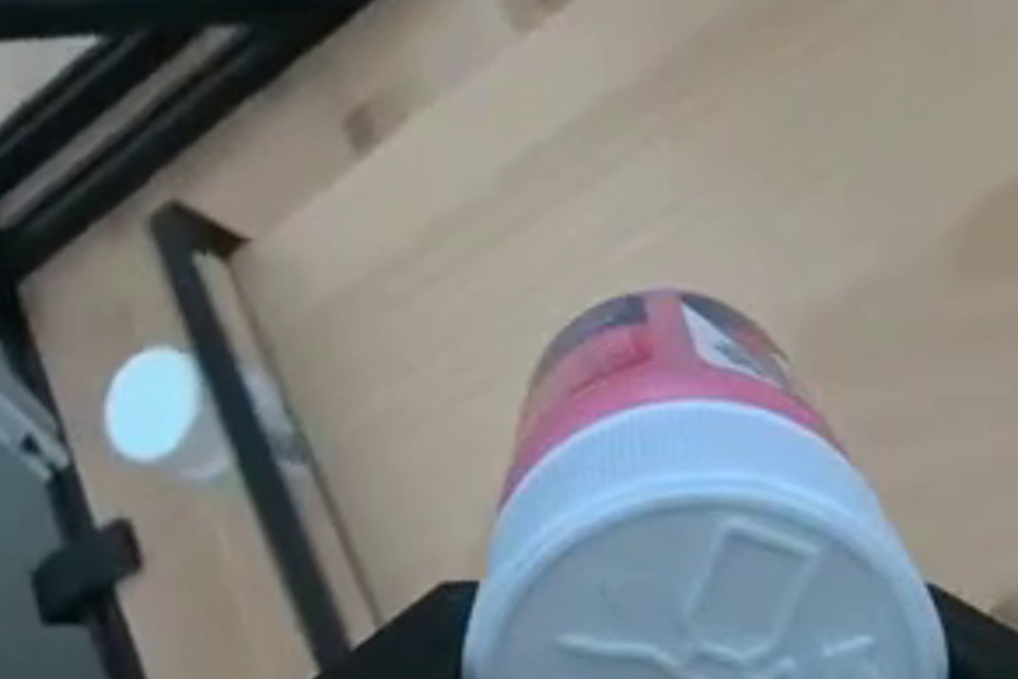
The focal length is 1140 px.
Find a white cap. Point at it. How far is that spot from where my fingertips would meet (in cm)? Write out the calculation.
Where the fingertips would meet: at (698, 626), depth ~ 10.9 cm
White cap: at (704, 635), depth ~ 8.7 cm
Ahead = object depth - fingertip depth = 8.7 - 10.9 = -2.2 cm
Right of the fingertips ~ -0.2 cm
Down from the fingertips ~ -0.3 cm
Total distance = sqrt(ahead**2 + right**2 + down**2) = sqrt((-2.2)**2 + (-0.2)**2 + (-0.3)**2) = 2.2 cm
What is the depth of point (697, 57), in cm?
29.6
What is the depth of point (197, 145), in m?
0.56
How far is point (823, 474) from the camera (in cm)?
9.1
